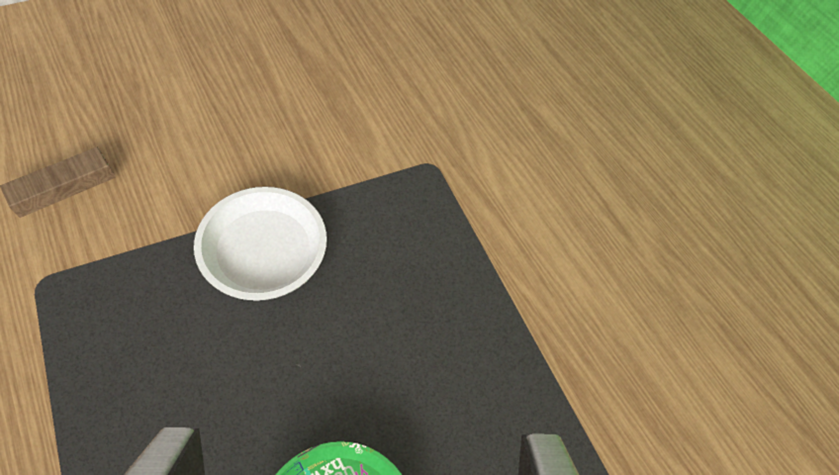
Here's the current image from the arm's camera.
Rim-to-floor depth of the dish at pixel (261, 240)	0.012 meters
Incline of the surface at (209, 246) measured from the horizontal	53 degrees
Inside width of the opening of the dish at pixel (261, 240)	0.084 meters
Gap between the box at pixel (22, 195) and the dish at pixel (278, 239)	0.088 meters
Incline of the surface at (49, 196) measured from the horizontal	89 degrees
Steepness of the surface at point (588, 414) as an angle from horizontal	0 degrees
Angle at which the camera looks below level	60 degrees
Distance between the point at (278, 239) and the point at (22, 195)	0.184 meters
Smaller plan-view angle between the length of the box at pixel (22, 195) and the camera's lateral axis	36 degrees
